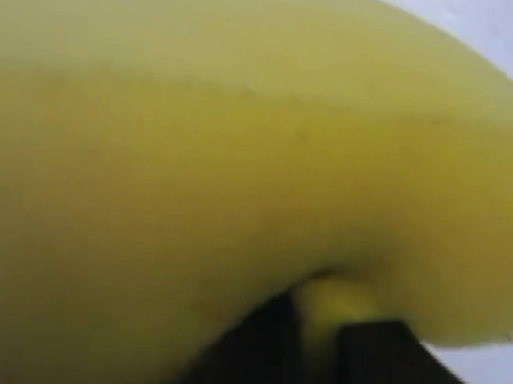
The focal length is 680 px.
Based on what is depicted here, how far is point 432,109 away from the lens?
126 millimetres

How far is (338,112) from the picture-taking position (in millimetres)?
119

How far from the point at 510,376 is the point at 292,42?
0.111 metres

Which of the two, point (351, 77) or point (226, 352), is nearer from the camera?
point (226, 352)

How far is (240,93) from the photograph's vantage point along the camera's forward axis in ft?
0.380

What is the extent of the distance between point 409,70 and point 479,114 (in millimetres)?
18

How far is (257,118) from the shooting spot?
0.383ft

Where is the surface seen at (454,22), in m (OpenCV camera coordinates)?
(0.039, -0.033, 0.129)

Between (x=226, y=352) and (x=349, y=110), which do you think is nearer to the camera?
(x=226, y=352)

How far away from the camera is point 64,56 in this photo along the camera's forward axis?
0.113m

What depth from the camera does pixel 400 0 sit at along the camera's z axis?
0.411 feet

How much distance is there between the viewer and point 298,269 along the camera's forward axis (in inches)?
4.39

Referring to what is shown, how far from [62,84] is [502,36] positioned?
0.277ft

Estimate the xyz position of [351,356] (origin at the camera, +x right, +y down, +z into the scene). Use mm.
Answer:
(12, 20, 84)

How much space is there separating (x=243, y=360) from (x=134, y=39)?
0.191 ft

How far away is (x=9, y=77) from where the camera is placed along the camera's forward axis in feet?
0.372
